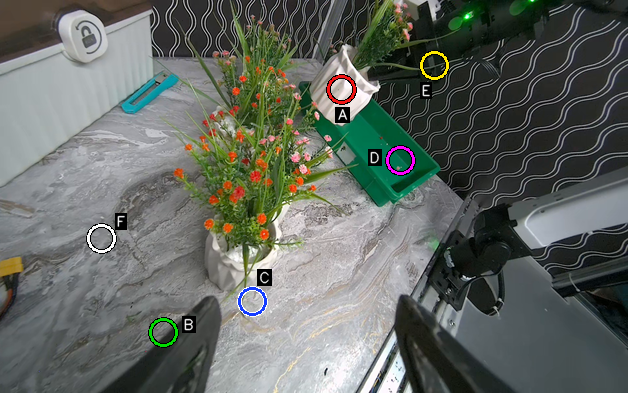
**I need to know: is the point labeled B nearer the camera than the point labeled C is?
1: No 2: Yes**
2: Yes

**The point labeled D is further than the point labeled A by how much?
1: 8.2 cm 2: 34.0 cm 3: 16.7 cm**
2: 34.0 cm

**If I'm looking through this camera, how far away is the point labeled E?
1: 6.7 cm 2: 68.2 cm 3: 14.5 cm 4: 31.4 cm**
4: 31.4 cm

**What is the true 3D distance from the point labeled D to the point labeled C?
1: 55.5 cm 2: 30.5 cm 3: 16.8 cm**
1: 55.5 cm

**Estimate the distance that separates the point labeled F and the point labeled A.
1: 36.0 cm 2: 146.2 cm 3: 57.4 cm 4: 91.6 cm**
1: 36.0 cm

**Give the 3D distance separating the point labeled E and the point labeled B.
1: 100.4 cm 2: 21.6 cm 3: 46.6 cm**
3: 46.6 cm

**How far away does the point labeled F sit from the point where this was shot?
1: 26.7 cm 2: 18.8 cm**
1: 26.7 cm

